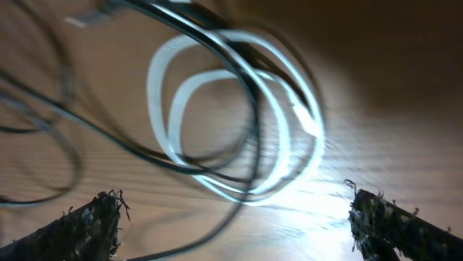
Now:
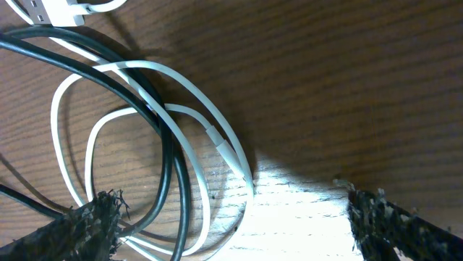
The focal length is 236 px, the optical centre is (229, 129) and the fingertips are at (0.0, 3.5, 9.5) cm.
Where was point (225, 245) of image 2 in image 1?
[286, 187]
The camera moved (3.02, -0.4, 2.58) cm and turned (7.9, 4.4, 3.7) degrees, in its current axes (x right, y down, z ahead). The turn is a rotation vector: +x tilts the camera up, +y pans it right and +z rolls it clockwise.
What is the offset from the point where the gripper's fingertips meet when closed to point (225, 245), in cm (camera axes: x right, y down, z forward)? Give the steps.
In image 1: (286, 187)
Lens distortion: small
With the camera's turn undone = (286, 187) rotated by (-7.9, -4.4, -3.7) degrees = (274, 218)
Disparity in x = 274 - 225 = 49 px
Pixels from centre = 274 - 229 = 45 px
Depth = (focal length * move right - pixels from centre * move ahead) / disparity = (236 * 3.02 - 45 * 2.58) / 49 = (712.72 - 116.1) / 49 = 596.62 / 49 = 12.2 cm
Right of the camera = (x - centre x) * depth / focal length = (225 - 229) * 12.2 / 236 = -0.2 cm
Down from the camera = (y - centre y) * depth / focal length = (245 - 129) * 12.2 / 236 = 6.0 cm
Offset = (right, down, depth) - fingertips = (-0.2, 6.0, 12.2) - (0.0, 3.5, 9.5) = (-0.2, 2.5, 2.7) cm
Between the fingers? no
